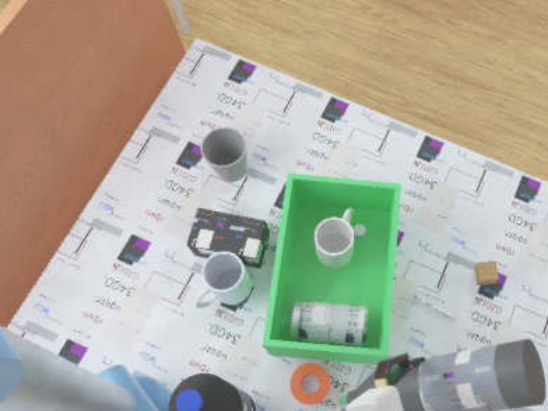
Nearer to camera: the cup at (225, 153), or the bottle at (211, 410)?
bottle
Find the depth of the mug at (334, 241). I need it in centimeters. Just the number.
120.7
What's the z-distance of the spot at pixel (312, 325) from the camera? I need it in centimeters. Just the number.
109.4
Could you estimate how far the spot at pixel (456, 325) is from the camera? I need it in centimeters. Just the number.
113.3
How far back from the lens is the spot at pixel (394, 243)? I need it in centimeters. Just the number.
107.6
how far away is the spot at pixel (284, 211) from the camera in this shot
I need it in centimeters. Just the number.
111.7
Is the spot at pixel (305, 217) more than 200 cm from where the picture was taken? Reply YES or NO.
NO
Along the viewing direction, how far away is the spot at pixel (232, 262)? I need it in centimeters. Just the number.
116.9
